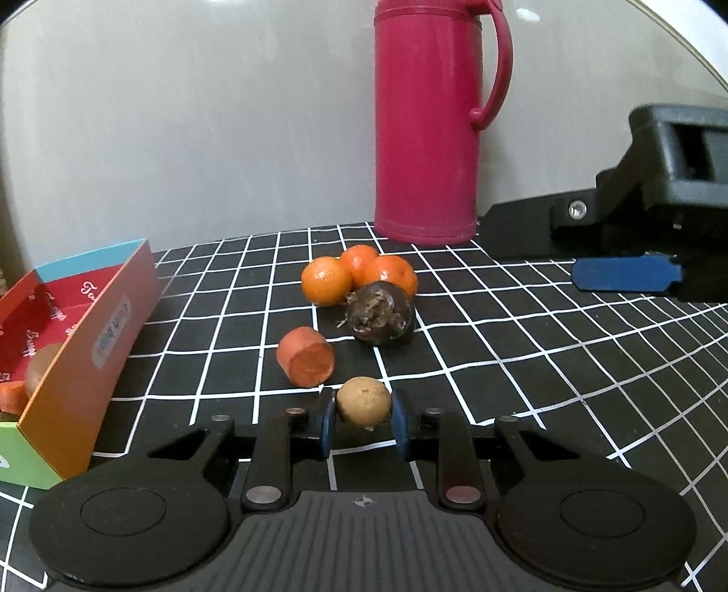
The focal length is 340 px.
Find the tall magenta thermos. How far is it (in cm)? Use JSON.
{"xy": [428, 123], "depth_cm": 31.4}
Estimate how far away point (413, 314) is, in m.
0.227
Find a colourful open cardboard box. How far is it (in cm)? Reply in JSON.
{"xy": [91, 355], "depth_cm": 16.2}
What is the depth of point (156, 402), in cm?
18.2
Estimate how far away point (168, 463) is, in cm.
6.4
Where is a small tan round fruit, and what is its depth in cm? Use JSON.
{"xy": [364, 401], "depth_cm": 13.4}
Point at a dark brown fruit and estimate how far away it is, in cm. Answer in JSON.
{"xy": [381, 314], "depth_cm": 21.9}
